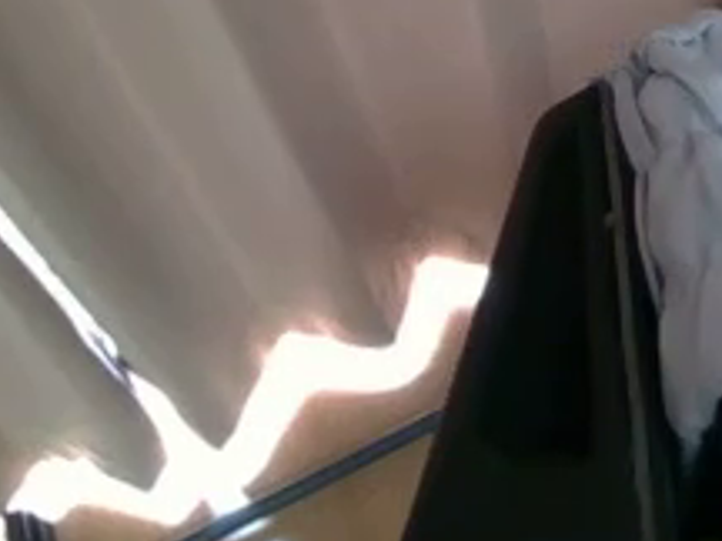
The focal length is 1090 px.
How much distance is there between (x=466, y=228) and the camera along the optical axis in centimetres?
109.6

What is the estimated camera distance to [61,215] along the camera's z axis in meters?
0.889

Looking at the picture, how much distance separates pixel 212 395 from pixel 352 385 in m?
0.144

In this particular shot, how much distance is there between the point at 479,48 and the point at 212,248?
0.966ft

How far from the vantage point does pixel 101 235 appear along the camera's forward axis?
924mm

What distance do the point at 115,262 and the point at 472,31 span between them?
1.141 ft

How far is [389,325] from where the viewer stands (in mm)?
1143

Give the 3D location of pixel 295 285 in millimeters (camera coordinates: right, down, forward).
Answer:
(-57, 12, 1062)

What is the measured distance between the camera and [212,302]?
1.041m

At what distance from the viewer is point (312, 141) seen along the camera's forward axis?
3.045ft

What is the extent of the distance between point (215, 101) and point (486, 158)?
26.9cm

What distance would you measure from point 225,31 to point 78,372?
0.368m

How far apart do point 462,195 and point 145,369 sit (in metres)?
0.327

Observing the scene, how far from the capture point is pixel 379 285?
109.8 centimetres

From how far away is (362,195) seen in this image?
3.329 ft

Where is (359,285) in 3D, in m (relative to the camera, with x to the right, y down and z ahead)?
(0.002, 0.013, 1.074)

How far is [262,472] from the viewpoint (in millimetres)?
1148

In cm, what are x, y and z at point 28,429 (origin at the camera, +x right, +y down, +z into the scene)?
(-30.0, 14.3, 110.2)
